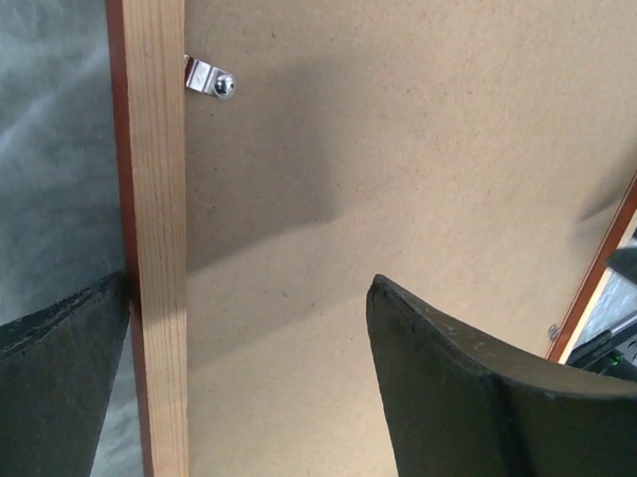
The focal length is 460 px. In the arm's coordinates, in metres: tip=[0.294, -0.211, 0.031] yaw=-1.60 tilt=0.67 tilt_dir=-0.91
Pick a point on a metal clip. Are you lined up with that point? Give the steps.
Metal clip: pixel (210, 80)
Spot straight below the gripper: (225, 257)
Error right in the picture ≈ -0.003 m
Error up in the picture ≈ 0.061 m
Picture right, in the arm's axes = (cos(yaw), sin(yaw)) = (cos(-1.60), sin(-1.60)) = (-0.029, -1.000)
Picture up, in the arm's axes = (-sin(yaw), cos(yaw)) = (1.000, -0.029)
Move = error right · picture right + error up · picture up = -0.003 · (-0.029, -1.000) + 0.061 · (1.000, -0.029) = (0.061, 0.001) m
Target = tip + move = (0.294, -0.211) + (0.061, 0.001) = (0.355, -0.210) m
Distance to move = √(0.061² + 0.001²) = 0.061 m
Lined up (within 0.02 m)? 0.061 ≥ 0.02, so no
